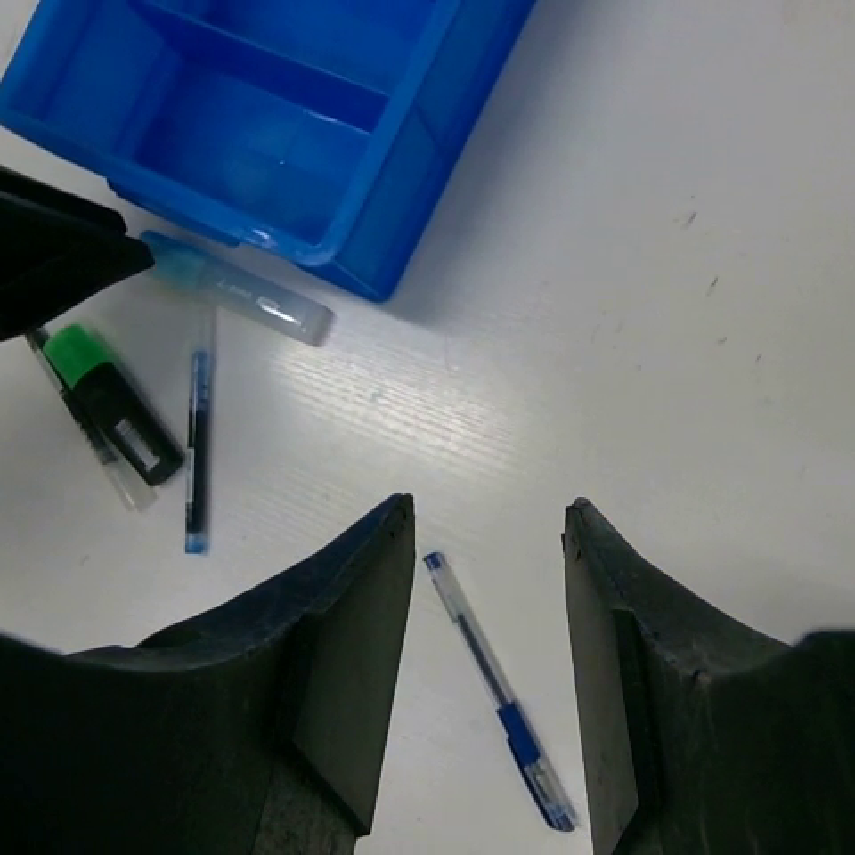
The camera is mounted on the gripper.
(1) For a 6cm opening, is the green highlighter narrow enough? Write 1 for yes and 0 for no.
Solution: 1
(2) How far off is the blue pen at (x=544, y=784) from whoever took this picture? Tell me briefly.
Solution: Around 34.5cm.
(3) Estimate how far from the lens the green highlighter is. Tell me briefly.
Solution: It's 39.3cm away.
